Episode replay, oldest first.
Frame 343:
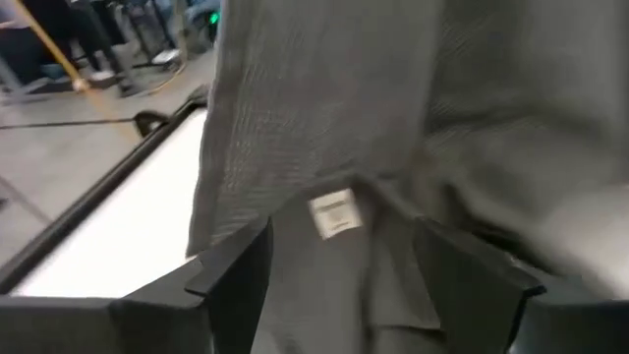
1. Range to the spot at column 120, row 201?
about 42 cm
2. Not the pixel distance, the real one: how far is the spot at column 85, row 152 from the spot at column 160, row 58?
about 160 cm
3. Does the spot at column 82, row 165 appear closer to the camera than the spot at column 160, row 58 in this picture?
yes
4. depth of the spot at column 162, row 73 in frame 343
about 358 cm
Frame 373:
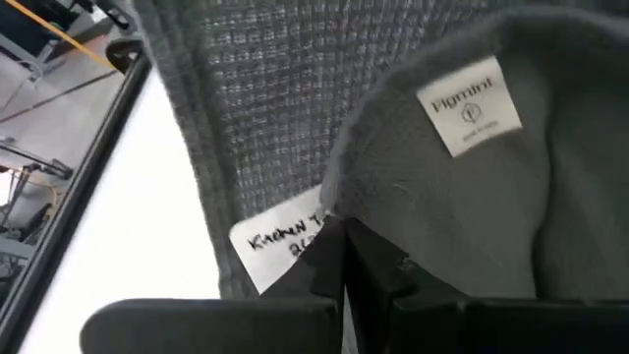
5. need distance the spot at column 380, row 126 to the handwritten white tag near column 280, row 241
about 6 cm
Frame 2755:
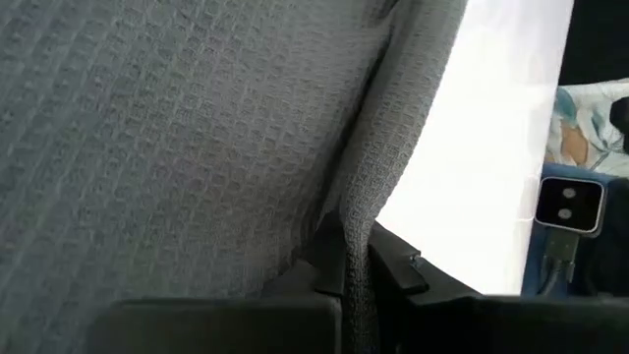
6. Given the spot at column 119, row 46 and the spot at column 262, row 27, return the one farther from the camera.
the spot at column 262, row 27
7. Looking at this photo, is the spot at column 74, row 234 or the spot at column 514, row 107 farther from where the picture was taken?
the spot at column 514, row 107
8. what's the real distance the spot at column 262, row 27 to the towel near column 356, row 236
about 7 cm
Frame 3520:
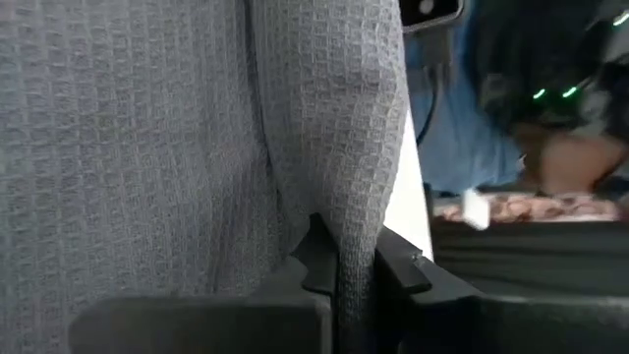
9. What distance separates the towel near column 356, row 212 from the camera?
about 8 cm
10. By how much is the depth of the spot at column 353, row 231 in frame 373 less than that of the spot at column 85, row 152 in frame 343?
231 cm
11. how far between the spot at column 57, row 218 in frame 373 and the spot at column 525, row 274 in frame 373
about 38 cm
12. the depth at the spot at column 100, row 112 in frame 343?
about 301 cm
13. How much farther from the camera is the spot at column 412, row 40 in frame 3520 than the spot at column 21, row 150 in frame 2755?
16 cm
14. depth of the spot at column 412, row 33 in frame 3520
about 22 cm
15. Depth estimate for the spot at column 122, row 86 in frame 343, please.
about 333 cm
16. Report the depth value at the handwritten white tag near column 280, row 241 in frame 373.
about 11 cm
